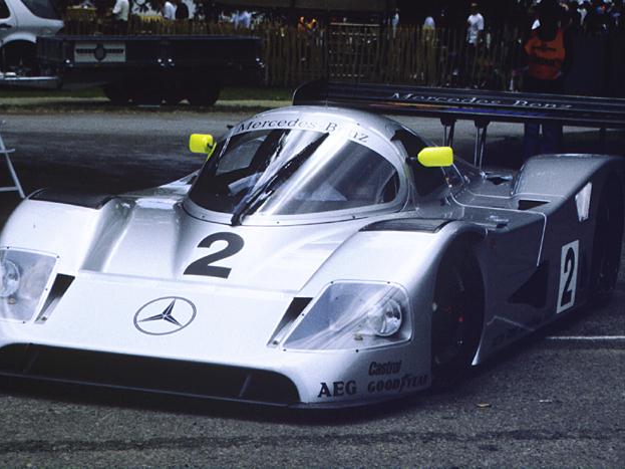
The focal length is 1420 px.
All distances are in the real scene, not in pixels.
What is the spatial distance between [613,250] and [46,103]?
14.8 metres

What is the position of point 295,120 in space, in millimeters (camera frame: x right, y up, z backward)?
(-84, 563, -6976)

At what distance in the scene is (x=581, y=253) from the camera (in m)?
7.50

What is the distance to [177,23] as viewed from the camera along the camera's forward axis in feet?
89.4

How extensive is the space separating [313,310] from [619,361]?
180cm

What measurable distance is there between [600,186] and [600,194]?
0.04 m

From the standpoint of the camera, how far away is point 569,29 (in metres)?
13.8

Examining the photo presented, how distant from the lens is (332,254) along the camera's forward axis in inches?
229

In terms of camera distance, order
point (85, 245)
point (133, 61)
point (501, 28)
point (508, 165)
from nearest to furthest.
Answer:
point (85, 245) → point (508, 165) → point (133, 61) → point (501, 28)

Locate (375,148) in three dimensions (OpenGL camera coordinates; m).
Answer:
(0.30, 0.41, -6.81)

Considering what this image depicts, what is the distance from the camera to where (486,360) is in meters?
6.24

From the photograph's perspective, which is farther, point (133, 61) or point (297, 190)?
point (133, 61)

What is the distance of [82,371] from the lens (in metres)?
5.62

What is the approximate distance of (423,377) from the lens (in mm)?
5636

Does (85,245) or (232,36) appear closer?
(85,245)

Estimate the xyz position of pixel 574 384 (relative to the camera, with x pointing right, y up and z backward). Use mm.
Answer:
(1124, -642, -6093)

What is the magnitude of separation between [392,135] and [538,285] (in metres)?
1.02

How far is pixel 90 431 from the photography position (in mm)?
5155

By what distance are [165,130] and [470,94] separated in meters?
9.70

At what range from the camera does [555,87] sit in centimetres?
1367

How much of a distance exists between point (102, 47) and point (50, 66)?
1.04 m

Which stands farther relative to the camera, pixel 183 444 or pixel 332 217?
pixel 332 217

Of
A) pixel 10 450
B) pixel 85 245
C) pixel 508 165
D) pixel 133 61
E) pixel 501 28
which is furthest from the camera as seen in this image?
pixel 501 28
